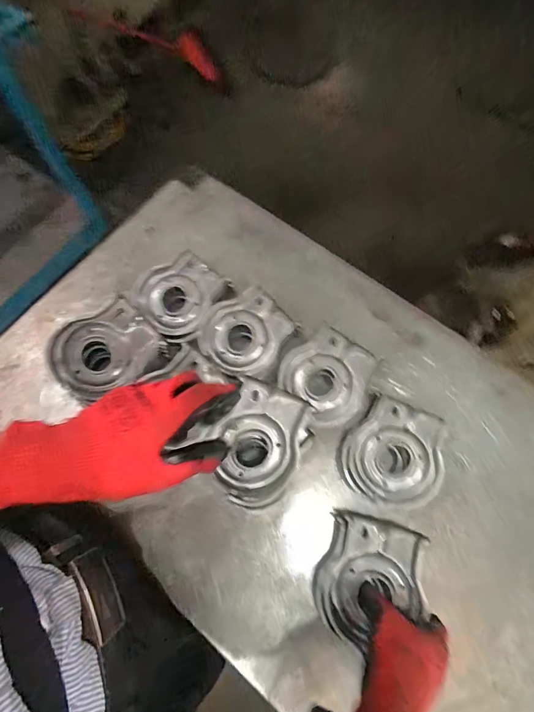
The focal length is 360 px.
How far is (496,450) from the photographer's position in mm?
489

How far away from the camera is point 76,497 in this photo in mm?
247

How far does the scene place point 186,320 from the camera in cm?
52.0

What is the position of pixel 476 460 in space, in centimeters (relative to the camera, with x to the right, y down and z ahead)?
(27.9, 13.9, 48.5)

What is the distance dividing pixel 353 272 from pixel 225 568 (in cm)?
43.3

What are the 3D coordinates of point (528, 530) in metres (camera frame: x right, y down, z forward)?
(0.330, 0.220, 0.459)

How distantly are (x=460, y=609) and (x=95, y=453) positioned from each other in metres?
0.446

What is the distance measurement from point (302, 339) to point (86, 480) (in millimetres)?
320

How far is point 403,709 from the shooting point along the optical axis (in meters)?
0.274

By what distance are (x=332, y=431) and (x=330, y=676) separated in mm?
261

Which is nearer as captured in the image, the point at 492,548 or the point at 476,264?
the point at 492,548

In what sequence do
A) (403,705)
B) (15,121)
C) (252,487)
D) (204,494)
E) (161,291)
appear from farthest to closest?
1. (15,121)
2. (161,291)
3. (204,494)
4. (252,487)
5. (403,705)

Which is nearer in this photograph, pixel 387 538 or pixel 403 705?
pixel 403 705

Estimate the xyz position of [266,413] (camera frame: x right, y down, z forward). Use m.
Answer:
(0.000, 0.065, 0.414)

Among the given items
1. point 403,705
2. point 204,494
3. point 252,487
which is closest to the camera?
point 403,705

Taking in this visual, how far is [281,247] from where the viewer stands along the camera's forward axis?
0.574 metres

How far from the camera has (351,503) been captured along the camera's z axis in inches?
17.38

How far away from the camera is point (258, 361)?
1.632 ft

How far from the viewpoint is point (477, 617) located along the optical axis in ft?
1.377

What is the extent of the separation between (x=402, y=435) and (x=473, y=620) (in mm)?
217

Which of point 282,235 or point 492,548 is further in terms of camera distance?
point 282,235

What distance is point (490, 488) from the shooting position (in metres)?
0.476

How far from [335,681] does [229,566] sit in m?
0.161
